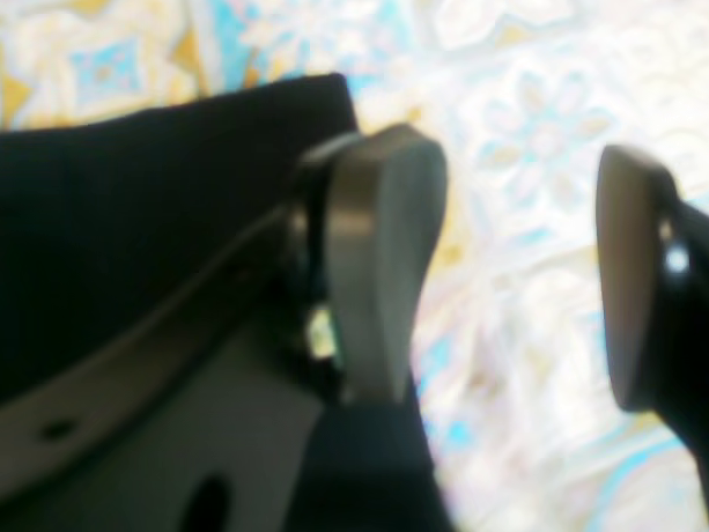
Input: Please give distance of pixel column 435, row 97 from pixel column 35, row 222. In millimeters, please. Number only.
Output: 158
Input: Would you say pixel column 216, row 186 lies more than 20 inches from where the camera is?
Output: no
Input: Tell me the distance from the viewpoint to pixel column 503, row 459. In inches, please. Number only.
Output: 9.2
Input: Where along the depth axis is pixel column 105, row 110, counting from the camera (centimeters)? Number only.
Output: 27.1
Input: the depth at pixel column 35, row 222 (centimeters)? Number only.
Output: 26.8
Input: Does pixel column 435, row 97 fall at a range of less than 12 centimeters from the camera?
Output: no
